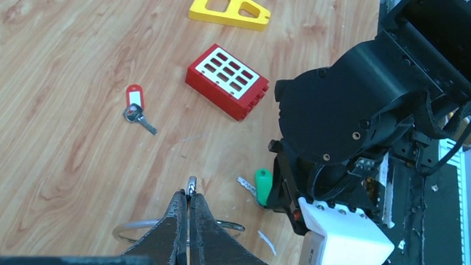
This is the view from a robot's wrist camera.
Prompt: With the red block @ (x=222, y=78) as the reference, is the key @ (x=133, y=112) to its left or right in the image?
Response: left

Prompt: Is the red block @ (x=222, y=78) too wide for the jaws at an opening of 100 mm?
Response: no

